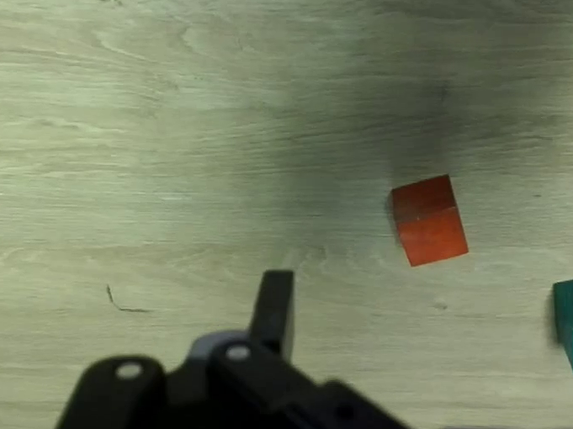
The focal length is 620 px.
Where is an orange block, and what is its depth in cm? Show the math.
Position in the image: (425, 206)
Edge pixels: (417, 182), (438, 260)
Size in the image = √((438 - 417)² + (260 - 182)²) = 81 px
Real size ≈ 5.5 cm
Distance from the camera = focal length · real size / size in the image = 620 · 5.5 / 81 = 42.1 cm
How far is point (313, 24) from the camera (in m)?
0.35
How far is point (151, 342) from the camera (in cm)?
50.0
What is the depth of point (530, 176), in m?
0.41
